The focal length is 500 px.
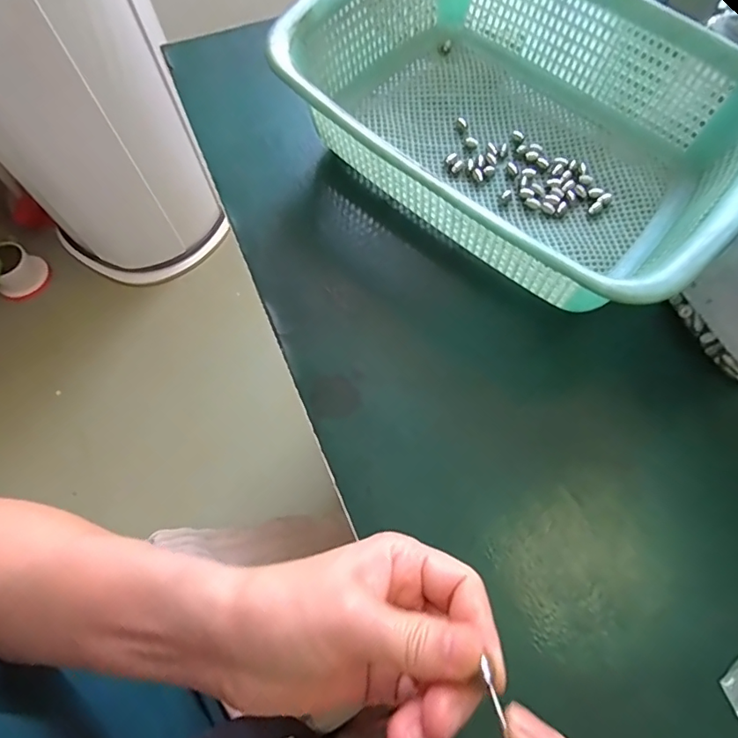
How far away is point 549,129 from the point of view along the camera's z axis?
14.85 inches

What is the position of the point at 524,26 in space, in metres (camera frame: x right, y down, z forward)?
(0.126, -0.277, 0.384)

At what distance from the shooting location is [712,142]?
0.331 meters

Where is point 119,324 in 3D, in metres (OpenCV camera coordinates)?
(-0.583, -0.106, 1.192)

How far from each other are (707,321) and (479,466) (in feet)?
0.603

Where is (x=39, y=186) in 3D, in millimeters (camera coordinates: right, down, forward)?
(-743, -414, 1139)

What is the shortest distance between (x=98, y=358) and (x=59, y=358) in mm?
83

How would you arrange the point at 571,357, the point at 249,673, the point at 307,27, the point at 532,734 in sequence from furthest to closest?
the point at 571,357
the point at 307,27
the point at 249,673
the point at 532,734

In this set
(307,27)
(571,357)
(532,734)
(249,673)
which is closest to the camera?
(532,734)

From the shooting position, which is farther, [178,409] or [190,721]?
[178,409]

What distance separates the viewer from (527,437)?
37.7cm

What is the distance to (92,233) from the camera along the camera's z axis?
47.06 inches

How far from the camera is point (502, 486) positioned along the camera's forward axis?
37.7 cm

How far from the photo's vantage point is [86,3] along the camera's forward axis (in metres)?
0.748

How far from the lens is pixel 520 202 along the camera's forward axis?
0.355 metres

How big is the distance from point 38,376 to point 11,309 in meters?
0.193

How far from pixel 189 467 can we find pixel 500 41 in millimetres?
967

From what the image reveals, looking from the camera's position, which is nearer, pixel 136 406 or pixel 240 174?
pixel 240 174

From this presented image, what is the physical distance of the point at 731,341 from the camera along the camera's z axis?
0.957 ft

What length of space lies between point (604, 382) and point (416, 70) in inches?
11.41

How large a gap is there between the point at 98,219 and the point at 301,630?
1.246 meters

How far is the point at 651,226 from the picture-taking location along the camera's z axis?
338 mm
